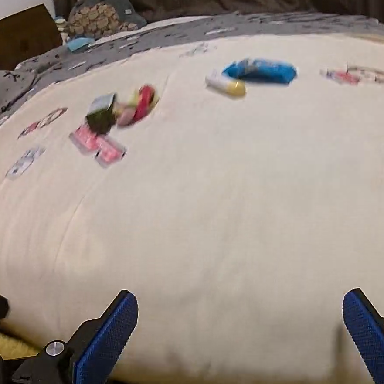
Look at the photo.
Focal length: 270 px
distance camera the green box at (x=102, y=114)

0.308m

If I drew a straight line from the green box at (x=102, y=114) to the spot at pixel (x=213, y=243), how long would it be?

0.231m

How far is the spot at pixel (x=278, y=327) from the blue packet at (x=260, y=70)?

0.310m

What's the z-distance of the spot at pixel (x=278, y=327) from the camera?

0.123m

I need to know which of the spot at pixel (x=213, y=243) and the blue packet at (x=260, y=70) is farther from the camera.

the blue packet at (x=260, y=70)

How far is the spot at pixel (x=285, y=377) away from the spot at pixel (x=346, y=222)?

0.099m

